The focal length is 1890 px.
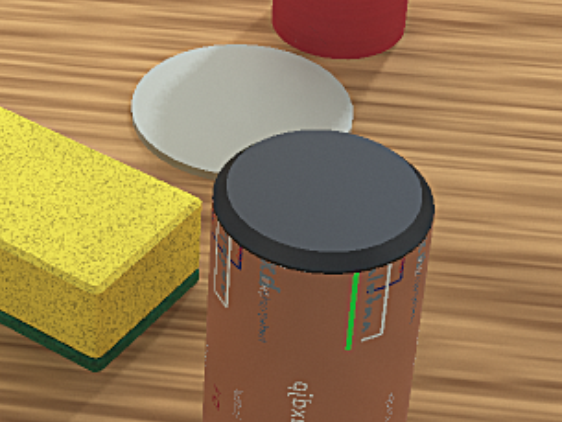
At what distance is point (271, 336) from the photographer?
55.9cm

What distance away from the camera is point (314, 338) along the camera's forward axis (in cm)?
55.6

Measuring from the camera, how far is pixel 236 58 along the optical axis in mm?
819

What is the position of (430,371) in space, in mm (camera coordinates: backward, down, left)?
(-681, 57, -53)

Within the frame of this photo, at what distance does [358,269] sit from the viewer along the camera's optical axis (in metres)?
0.541

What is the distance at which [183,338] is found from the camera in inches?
27.04

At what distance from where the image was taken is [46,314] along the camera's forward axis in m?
0.666

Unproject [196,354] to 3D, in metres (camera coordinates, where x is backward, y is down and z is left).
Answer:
(-0.681, 0.052, 0.030)

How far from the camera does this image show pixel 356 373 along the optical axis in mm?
568

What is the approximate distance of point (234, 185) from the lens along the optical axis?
0.561 metres

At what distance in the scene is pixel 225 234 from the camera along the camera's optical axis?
55.2 centimetres
